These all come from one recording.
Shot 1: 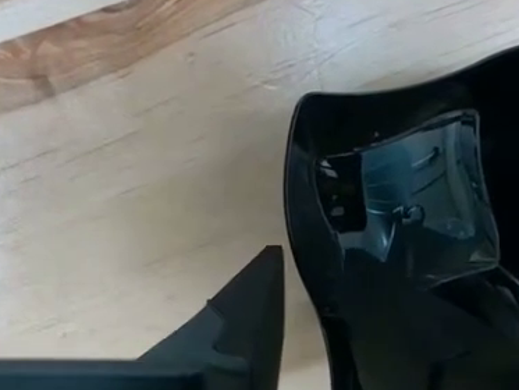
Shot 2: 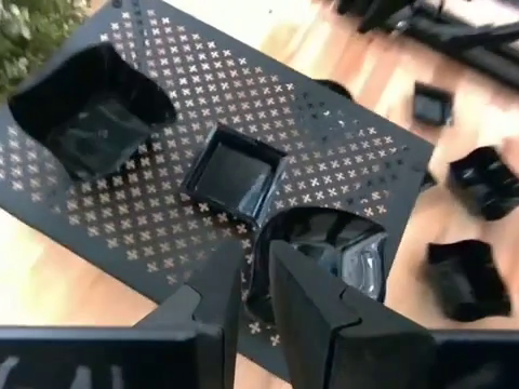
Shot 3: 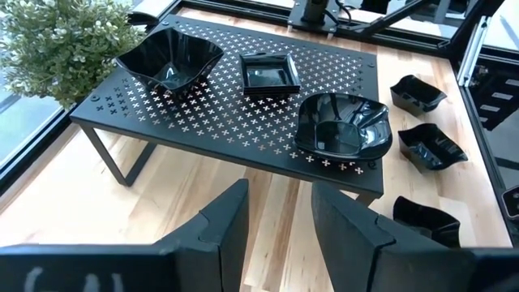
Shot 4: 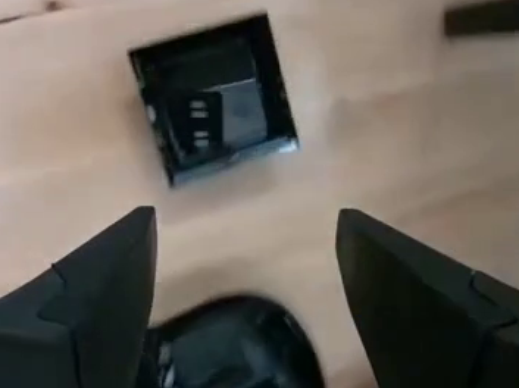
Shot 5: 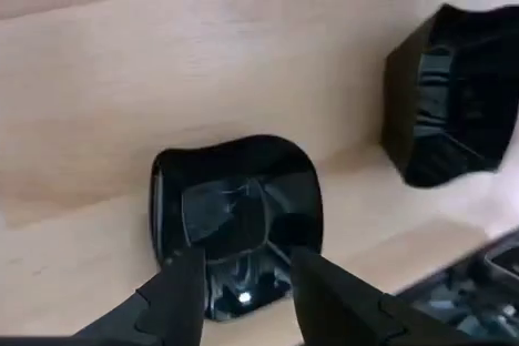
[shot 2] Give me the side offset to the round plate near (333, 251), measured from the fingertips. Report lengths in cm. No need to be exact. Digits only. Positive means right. +6
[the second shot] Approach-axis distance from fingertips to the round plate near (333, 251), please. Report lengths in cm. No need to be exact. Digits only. 11
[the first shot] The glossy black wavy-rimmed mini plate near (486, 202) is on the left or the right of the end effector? right
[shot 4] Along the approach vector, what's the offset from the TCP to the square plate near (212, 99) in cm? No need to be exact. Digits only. 12
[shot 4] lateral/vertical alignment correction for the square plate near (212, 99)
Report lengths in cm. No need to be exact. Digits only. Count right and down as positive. (-1, +0)
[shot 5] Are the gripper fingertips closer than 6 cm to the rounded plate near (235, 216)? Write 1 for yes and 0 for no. 1
